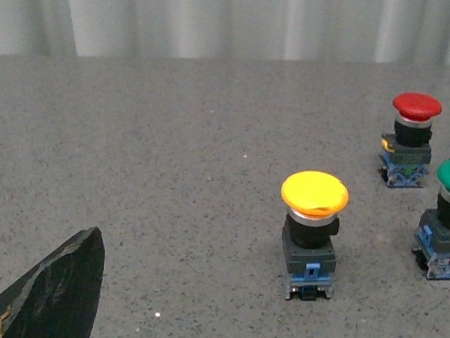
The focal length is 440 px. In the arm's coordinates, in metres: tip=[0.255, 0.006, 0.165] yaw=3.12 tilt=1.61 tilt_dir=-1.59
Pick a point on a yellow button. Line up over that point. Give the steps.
Yellow button: at (314, 194)
Where the gripper would land: below the picture
Error right in the picture ≈ 0.035 m
Error up in the picture ≈ 0.129 m
Picture right, in the arm's axes = (cos(yaw), sin(yaw)) = (cos(3.12), sin(3.12)) = (-1.000, 0.022)
Picture up, in the arm's axes = (-sin(yaw), cos(yaw)) = (-0.022, -1.000)
Move = error right * picture right + error up * picture up = 0.035 * (-1.000, 0.022) + 0.129 * (-0.022, -1.000) = (-0.038, -0.128) m
Goal = tip + move = (0.255, 0.006) + (-0.038, -0.128) = (0.217, -0.122) m
Distance to move = sqrt((-0.038)^2 + (-0.128)^2) = 0.134 m
Lined up to begin with (within 0.02 m)? 0.134 >= 0.02, so no
